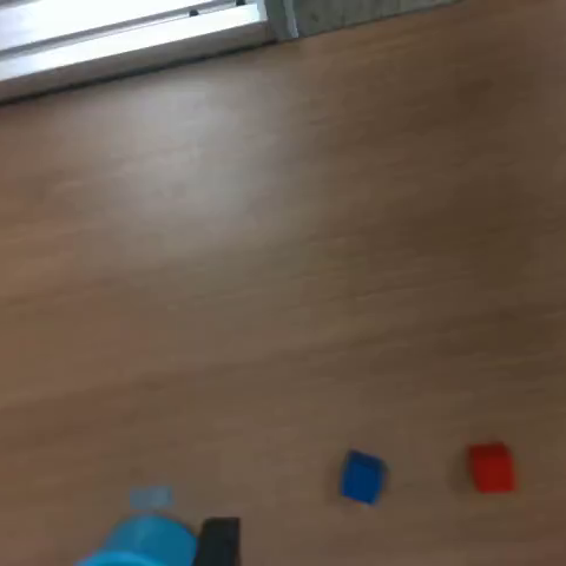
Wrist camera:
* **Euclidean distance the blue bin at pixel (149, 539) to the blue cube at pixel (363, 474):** 15.4 cm
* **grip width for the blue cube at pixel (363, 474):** 3.0 cm
